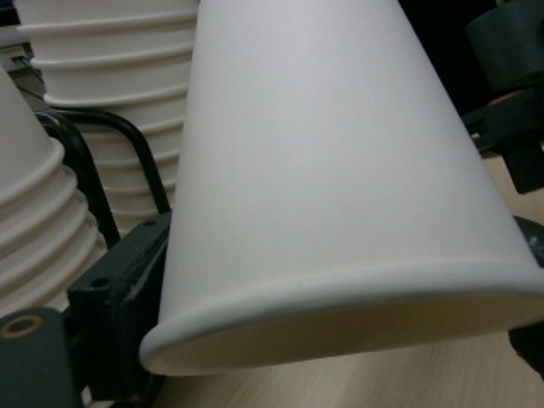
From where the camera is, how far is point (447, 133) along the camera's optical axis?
64 mm

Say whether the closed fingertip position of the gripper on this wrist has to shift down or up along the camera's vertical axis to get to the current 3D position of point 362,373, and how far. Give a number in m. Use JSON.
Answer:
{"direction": "down", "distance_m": 0.080}

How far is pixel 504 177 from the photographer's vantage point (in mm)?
325

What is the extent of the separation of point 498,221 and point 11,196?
13.8cm

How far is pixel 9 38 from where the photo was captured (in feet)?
4.346

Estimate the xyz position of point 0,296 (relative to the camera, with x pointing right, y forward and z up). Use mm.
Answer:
(-90, 130, -31)

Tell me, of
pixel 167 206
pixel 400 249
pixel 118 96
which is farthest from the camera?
pixel 167 206

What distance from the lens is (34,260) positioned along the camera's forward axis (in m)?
0.134

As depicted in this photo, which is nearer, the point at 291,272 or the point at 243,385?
the point at 291,272

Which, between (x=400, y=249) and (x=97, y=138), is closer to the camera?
(x=400, y=249)

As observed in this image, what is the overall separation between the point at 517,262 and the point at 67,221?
15.0 cm

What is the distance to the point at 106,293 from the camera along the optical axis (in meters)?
0.065

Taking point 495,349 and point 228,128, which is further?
point 495,349

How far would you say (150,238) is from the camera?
0.082 m

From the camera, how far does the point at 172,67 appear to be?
175 mm

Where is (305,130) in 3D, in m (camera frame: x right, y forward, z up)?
(0.005, 0.059, 0.012)

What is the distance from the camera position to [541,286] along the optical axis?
0.051 meters

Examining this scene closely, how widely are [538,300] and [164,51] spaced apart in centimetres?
16.7

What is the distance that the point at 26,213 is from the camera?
0.431 feet

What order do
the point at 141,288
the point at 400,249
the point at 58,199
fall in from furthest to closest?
the point at 58,199, the point at 141,288, the point at 400,249

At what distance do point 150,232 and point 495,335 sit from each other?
19.6 centimetres

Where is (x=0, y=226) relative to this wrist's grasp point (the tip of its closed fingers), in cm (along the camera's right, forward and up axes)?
(-10.7, 1.4, -0.1)

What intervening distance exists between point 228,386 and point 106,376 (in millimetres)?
134

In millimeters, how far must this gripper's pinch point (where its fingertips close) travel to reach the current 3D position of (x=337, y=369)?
112

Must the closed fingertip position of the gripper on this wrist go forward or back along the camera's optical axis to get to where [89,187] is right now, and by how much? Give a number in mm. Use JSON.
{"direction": "forward", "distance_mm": 50}

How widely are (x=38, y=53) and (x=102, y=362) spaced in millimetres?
158

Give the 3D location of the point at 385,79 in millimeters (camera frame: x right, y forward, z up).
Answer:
(20, 64, 22)
